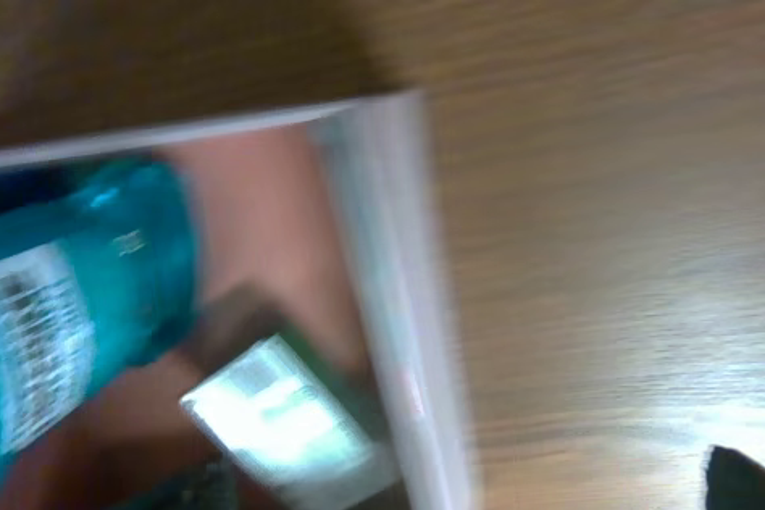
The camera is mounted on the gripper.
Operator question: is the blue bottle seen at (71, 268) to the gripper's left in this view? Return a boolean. True
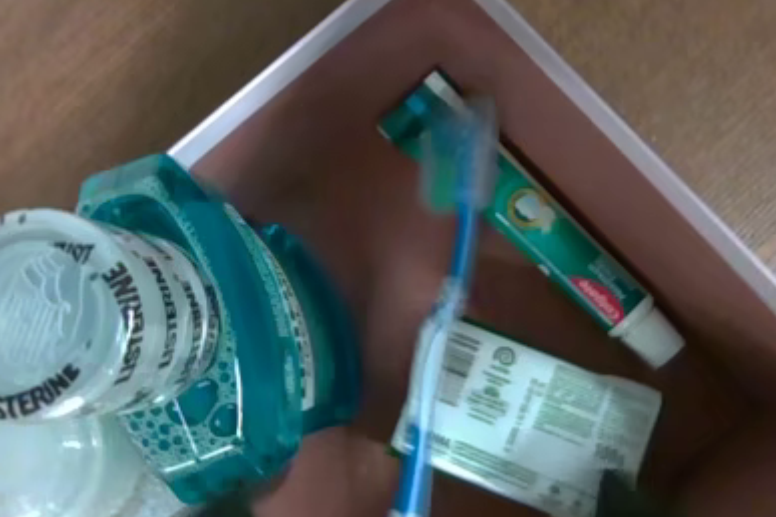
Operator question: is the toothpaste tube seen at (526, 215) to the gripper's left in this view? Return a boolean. False
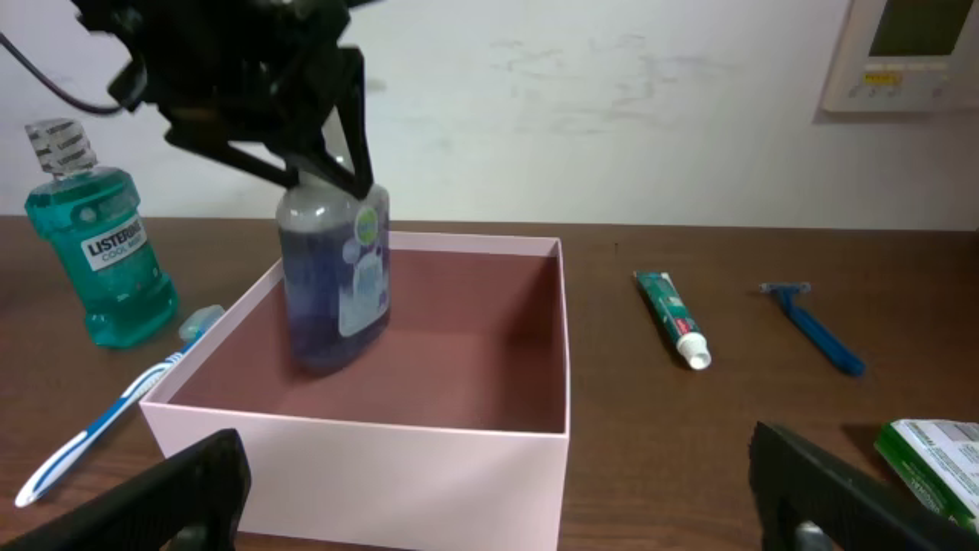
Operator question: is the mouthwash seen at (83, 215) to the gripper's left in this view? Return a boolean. True
